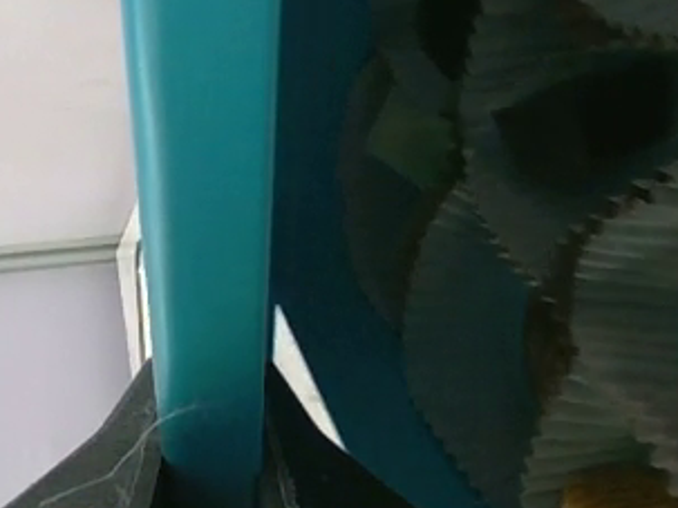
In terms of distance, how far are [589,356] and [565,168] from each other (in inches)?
1.57

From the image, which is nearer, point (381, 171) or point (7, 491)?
point (381, 171)

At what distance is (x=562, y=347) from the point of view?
19.5cm

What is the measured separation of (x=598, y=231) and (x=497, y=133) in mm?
40

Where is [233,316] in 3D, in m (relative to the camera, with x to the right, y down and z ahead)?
(-0.011, 0.006, 0.086)

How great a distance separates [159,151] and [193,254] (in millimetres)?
11

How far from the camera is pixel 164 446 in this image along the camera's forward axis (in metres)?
0.100

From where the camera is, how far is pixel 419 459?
23.1 cm

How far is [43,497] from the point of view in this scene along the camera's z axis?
8.4 centimetres

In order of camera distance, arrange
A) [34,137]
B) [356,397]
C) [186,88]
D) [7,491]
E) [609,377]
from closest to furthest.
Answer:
[186,88] → [609,377] → [356,397] → [34,137] → [7,491]

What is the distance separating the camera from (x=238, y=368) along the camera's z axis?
90 millimetres

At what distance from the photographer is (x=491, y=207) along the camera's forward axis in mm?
214

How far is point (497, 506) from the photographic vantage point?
216 mm

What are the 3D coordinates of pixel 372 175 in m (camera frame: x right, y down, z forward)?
(0.009, -0.023, 0.265)

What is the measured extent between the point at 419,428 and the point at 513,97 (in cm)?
9.2

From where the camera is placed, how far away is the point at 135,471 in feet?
0.301

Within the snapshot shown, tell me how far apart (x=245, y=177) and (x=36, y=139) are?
2.288ft

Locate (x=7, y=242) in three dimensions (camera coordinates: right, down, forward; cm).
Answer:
(-40.0, -1.4, 101.7)

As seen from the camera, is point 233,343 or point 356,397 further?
point 356,397

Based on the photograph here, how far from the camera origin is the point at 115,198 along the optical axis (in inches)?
36.34

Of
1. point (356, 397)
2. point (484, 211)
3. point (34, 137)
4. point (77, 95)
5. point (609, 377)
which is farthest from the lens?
point (34, 137)

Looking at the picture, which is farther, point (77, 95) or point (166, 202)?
point (77, 95)
